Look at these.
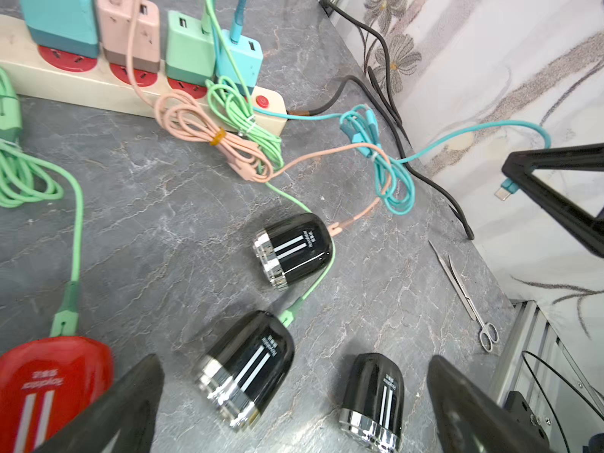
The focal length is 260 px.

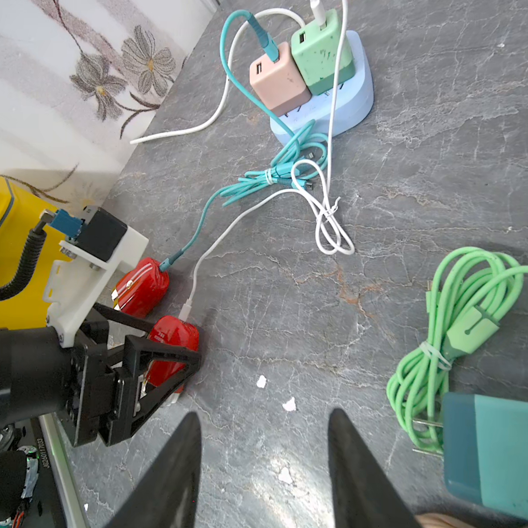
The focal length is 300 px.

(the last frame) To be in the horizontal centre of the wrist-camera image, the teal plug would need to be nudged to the left.
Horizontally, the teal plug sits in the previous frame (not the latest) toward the left.
